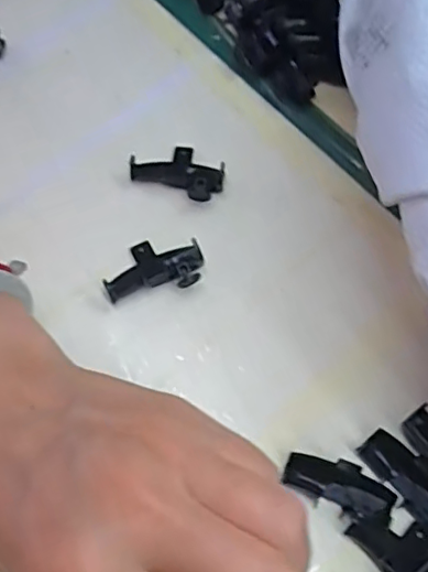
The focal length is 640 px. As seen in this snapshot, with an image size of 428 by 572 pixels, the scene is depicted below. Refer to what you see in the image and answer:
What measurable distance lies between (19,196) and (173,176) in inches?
2.74

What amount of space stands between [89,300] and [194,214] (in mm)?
59

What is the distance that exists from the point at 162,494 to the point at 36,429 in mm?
42

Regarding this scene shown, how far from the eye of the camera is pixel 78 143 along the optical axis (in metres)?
0.30

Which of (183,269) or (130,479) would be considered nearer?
(130,479)

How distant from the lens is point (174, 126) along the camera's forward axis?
299 mm

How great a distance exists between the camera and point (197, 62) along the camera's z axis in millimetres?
317

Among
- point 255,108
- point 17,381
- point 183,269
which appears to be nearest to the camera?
point 17,381

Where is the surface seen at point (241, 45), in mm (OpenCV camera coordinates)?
(13, -116, 312)

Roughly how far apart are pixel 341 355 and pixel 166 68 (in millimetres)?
165

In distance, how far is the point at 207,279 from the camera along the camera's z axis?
0.27m

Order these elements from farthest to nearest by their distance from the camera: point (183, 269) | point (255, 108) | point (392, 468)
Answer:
point (255, 108) > point (183, 269) > point (392, 468)

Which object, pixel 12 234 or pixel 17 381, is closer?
pixel 17 381

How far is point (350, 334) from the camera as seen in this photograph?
10.12 inches

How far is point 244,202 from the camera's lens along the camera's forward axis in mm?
286

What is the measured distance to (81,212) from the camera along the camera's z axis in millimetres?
284

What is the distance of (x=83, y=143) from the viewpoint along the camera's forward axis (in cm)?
30.0

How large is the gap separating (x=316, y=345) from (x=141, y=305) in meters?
0.07

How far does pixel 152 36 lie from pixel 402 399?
206 millimetres

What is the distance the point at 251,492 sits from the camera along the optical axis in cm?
17.2

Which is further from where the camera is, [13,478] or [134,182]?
[134,182]

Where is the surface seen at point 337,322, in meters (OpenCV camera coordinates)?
(0.050, 0.015, 0.259)

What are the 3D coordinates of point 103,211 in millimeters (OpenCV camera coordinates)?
(-48, -32, 282)
